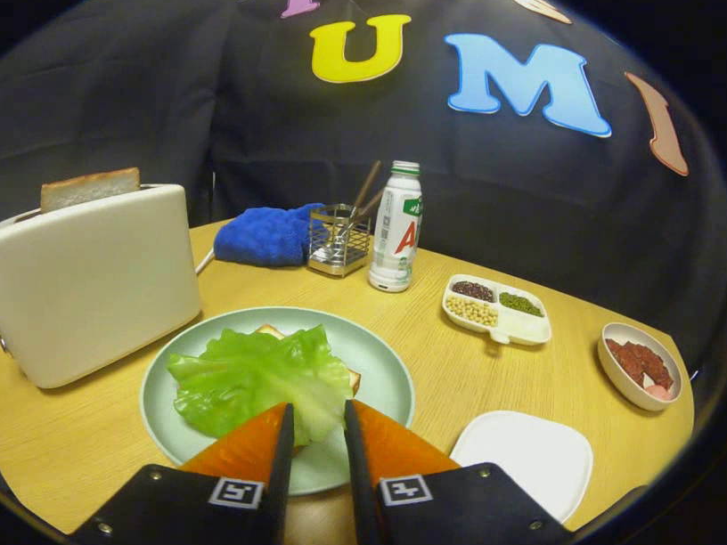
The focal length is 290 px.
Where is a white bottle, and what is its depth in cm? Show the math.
Location: (396, 227)
Endpoints: (375, 223), (419, 230)
Size in the image = √((419 − 375)² + (230 − 223)²) = 45 px
True size ≈ 5.9 cm
Distance = focal length × true size / size in the image = 290 × 5.9 / 45 = 38.0 cm
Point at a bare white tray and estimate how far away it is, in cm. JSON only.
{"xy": [526, 459], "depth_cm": 14.3}
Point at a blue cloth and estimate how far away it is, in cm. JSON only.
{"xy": [265, 236], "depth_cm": 47.2}
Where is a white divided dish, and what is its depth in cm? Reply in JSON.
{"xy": [499, 311], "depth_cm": 34.1}
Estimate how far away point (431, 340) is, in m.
0.311
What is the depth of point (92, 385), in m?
0.204
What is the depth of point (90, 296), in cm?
19.1
